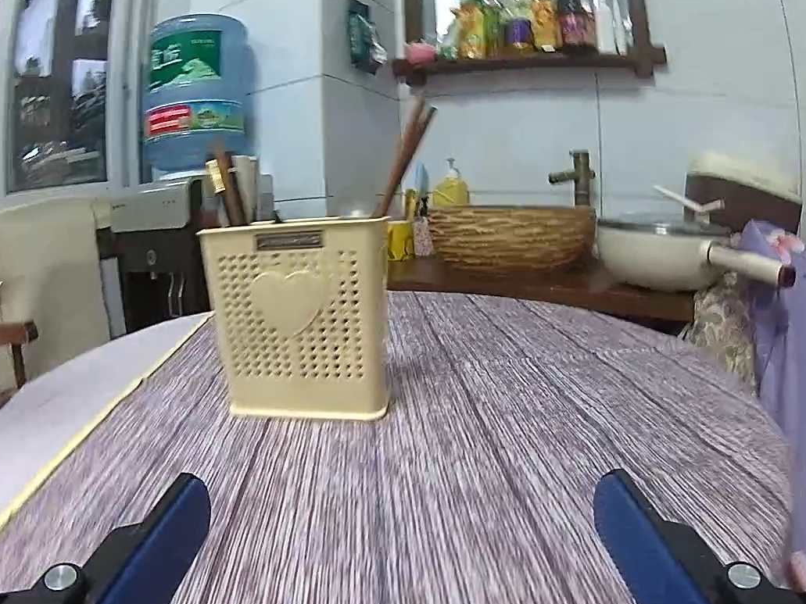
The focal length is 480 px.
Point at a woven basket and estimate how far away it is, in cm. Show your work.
Position in the image: (480, 237)
Opposite edges: (512, 206), (512, 273)
Apparent size = 273 − 206 = 67 px
True size ≈ 13.2 cm
Distance from the camera = focal length × true size ÷ apparent size = 480 × 13.2 ÷ 67 = 94.6 cm
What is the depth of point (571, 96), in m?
1.13
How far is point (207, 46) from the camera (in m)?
0.88
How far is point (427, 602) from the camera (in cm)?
19.2
